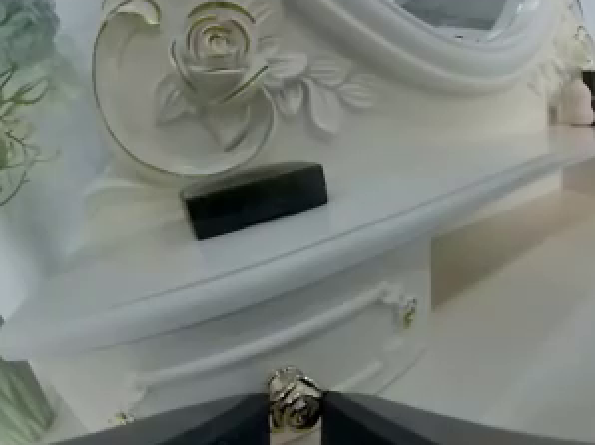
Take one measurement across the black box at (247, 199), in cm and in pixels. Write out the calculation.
Physical span ≈ 6.2 cm
Edges: (187, 217), (323, 177)
Apparent span = √((323 − 187)² + (217 − 177)²) = 142 px
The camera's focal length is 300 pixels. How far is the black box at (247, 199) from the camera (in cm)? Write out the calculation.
Distance = focal length × physical span / apparent span = 300 × 6.2 / 142 = 13.1 cm
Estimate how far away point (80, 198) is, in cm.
18.2
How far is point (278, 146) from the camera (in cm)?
21.5
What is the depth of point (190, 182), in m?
0.198
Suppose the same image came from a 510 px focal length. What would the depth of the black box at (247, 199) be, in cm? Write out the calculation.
Distance = focal length × physical span / apparent span = 510 × 6.2 / 142 = 22.3 cm
